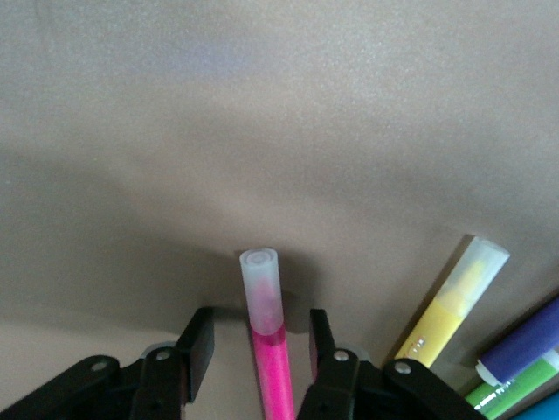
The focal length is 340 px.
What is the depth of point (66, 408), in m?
0.091
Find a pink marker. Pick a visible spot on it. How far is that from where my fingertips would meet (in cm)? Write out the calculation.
Where the fingertips would meet: at (260, 341), depth ≈ 16.4 cm
Pink marker: at (258, 262), depth ≈ 13.5 cm
Forward = object depth − fingertip depth = 13.5 − 16.4 = -2.9 cm
Right of the fingertips ≈ 0.1 cm
Down from the fingertips ≈ -4.3 cm
Distance = √(forward² + right² + down²) = √((-2.9)² + 0.1² + (-4.3)²) = 5.2 cm
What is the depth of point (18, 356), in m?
0.155
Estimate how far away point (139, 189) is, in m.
0.128
